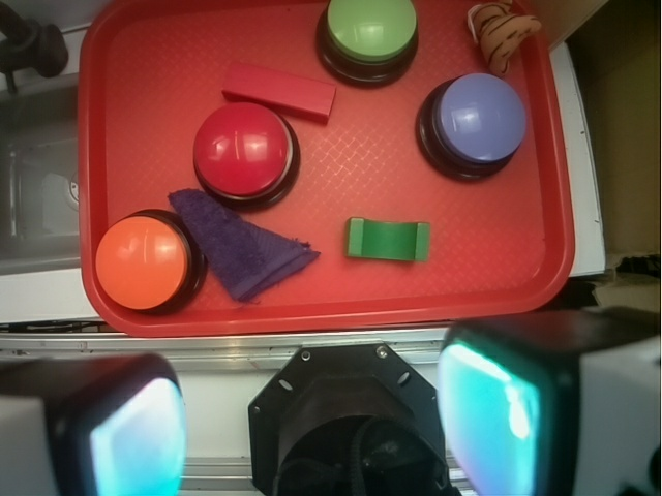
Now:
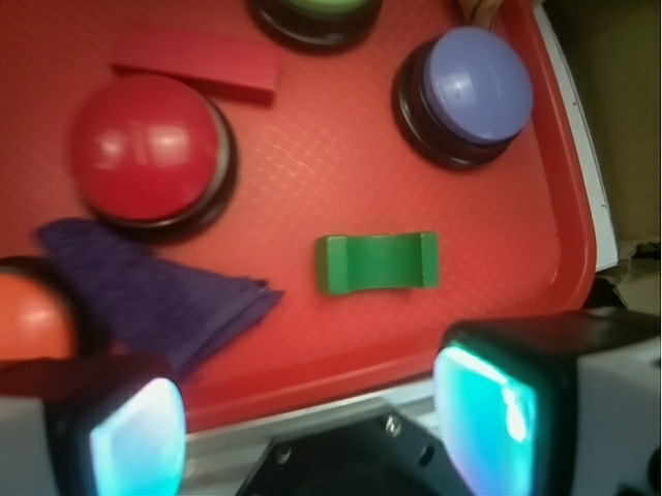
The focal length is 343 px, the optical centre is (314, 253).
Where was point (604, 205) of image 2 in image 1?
[598, 221]
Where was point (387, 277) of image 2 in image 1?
[392, 251]
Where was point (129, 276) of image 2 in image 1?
[223, 229]
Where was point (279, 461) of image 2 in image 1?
[303, 358]
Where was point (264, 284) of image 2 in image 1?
[307, 246]
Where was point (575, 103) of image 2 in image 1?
[583, 132]
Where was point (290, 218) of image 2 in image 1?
[330, 203]
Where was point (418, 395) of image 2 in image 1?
[405, 338]
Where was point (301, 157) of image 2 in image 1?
[343, 162]
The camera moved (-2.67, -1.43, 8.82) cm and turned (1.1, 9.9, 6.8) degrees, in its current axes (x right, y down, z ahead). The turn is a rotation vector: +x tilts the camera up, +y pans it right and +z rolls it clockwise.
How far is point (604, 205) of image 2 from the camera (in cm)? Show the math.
Match in image 1: (598, 221)
Lens distortion: too large to triangulate
Depth by eye ≈ 25.8 cm
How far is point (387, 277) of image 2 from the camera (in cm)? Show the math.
Match in image 1: (392, 251)
Lens distortion: small
Without the rotation = (392, 251) rotated by (-1.1, -9.9, -6.8) degrees = (331, 252)
Disparity in x = 331 − 387 = -56 px
Pixels from centre = 331 − 314 = 17 px
Depth = (focal length × move right − pixels from centre × move ahead) ÷ disparity = (343 × (-2.67) − 17 × 8.82) ÷ (-56) = (-915.81 − 149.94) ÷ (-56) = -1065.75 ÷ (-56) = 19.0 cm
